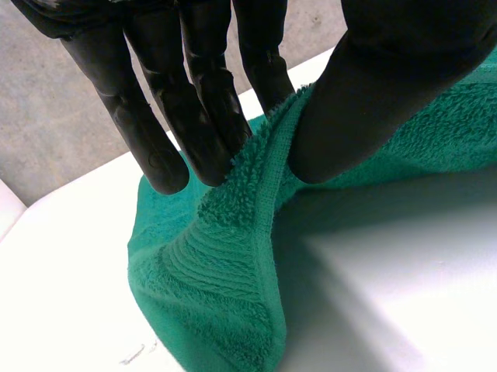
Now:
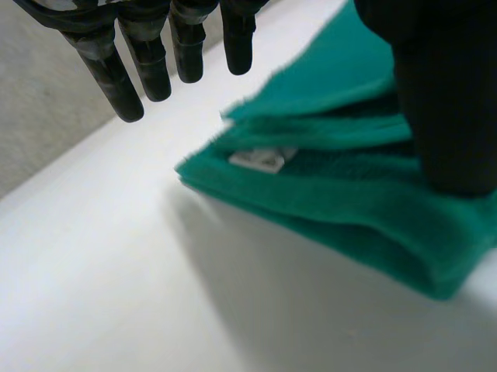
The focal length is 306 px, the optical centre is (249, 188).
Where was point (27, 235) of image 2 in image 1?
[136, 196]
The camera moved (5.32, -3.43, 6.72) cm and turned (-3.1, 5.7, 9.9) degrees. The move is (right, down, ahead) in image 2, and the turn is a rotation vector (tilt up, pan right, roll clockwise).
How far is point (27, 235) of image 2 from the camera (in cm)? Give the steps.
Same point in image 1: (136, 196)
Lens distortion: small
Corrected for the turn = (136, 196) rotated by (3.1, -5.7, -9.9) degrees = (102, 202)
Shift in x = 102 − 27 = 75 px
Pixels from centre = 102 − 249 = -147 px
Depth = (focal length × move right − pixels from centre × move ahead) ÷ shift = (306 × 5.32 − (-147) × 6.72) ÷ 75 = (1627.92 − (-987.84)) ÷ 75 = 2615.76 ÷ 75 = 34.9 cm
